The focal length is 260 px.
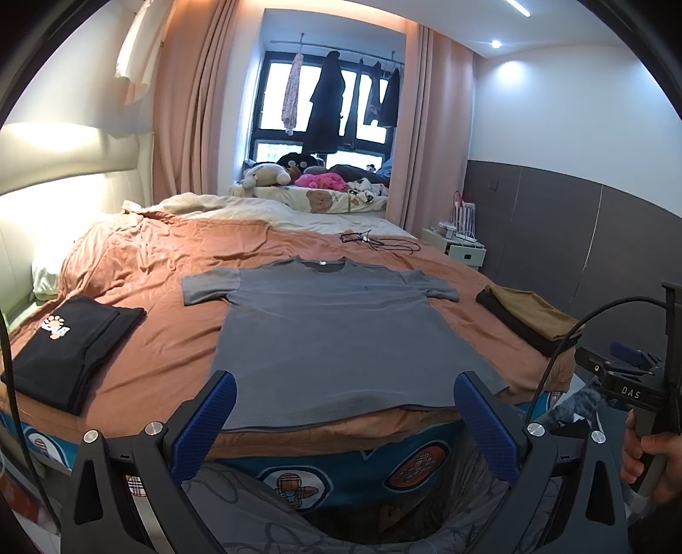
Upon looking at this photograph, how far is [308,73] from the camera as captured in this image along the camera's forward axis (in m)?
1.628

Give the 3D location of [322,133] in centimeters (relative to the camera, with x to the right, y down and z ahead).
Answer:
(-17.9, -139.5, 194.8)

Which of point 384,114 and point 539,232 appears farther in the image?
point 384,114

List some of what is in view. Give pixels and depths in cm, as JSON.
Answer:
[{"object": "grey T-shirt", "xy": [337, 337], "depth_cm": 52.6}, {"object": "orange bedspread", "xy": [162, 341], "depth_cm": 42.5}]

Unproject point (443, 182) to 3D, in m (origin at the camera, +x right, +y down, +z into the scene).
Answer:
(0.824, -0.930, 1.909)

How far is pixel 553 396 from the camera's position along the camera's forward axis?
1.838ft

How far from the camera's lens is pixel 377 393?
1.220 ft

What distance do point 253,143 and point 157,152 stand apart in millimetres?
1206

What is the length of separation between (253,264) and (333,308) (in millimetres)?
367

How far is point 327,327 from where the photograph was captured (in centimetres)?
55.6

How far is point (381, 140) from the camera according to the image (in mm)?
2596

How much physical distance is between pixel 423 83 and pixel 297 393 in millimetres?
2192

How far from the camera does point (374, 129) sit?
8.115ft

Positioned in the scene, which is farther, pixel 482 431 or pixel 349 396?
pixel 349 396

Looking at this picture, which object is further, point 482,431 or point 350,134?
point 350,134

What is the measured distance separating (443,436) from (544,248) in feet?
5.240

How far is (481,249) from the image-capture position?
182.8 cm

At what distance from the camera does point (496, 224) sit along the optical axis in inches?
68.86
